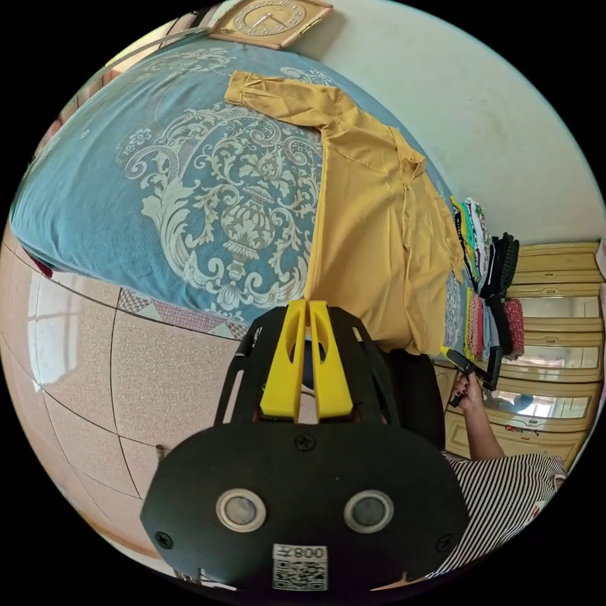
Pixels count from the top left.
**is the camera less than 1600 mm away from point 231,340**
yes

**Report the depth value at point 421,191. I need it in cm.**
About 47.7 cm from the camera.

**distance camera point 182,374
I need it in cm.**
Looks like 62.9 cm.

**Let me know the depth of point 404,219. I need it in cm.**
39.2 cm.

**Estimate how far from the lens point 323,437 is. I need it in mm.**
It's roughly 48 mm from the lens.

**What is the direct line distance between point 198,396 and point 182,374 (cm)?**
Roughly 12.7 cm.

